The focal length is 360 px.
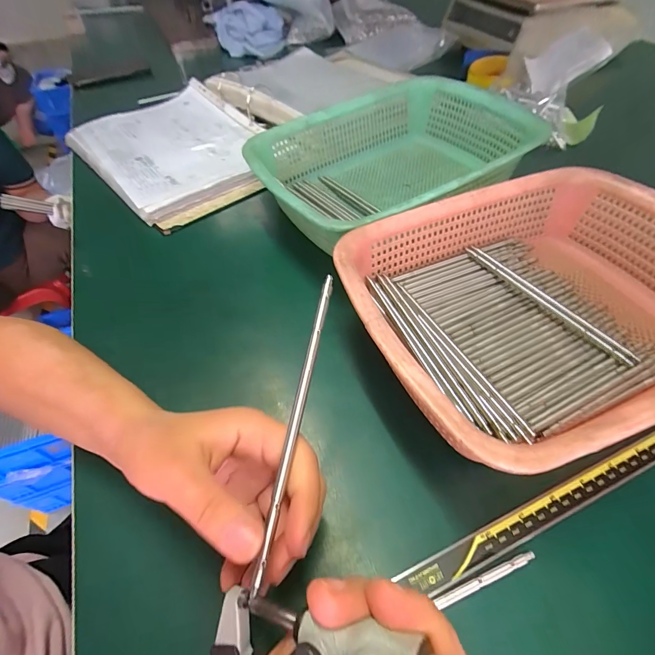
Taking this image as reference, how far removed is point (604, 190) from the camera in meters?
0.338

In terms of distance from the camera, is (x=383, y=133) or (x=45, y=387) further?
(x=383, y=133)

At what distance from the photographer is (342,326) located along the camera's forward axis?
33.9 centimetres

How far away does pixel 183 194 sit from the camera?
449mm

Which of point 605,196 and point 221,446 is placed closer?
point 221,446

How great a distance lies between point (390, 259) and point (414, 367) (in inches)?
5.68

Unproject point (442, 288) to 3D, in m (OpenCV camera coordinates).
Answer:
(0.108, -0.037, 0.339)

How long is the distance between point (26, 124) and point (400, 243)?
6.899ft

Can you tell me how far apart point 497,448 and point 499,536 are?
3.01 inches

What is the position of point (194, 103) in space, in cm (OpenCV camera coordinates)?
(-22.0, -37.2, 59.8)

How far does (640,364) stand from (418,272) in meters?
0.184

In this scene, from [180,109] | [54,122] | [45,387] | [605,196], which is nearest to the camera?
[45,387]

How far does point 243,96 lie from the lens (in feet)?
1.963

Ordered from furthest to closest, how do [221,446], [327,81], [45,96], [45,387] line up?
1. [45,96]
2. [327,81]
3. [45,387]
4. [221,446]

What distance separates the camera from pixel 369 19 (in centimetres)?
80.1

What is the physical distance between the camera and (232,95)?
599mm

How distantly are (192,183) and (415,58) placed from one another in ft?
1.900

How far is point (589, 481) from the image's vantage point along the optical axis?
9.38 inches

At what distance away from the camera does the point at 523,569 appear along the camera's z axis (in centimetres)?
21.3

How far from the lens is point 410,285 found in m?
0.336

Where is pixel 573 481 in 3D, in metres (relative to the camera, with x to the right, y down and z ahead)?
(0.163, 0.102, 0.239)

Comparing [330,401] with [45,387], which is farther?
[330,401]

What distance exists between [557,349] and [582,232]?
0.519 ft
